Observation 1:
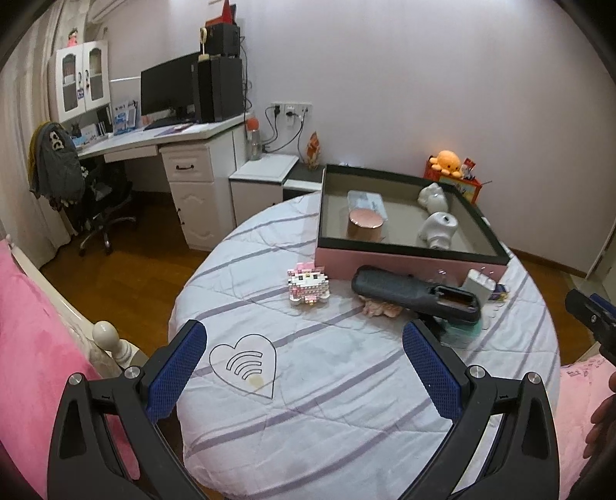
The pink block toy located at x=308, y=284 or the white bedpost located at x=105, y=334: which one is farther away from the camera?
It's the white bedpost.
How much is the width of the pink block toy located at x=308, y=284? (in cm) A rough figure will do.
Around 4 cm, I'd say.
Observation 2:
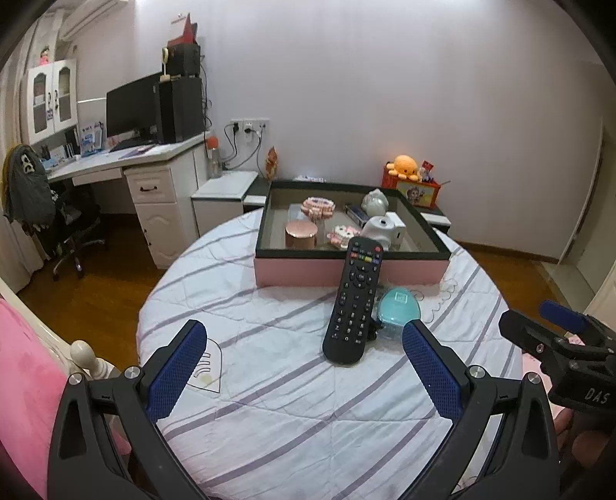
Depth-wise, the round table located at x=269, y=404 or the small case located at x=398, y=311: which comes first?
The round table, by the look of it.
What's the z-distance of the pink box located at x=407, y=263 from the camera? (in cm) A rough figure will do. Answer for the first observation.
I'd estimate 26 cm.
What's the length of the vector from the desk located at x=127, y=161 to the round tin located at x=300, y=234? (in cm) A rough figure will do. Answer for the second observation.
~111 cm
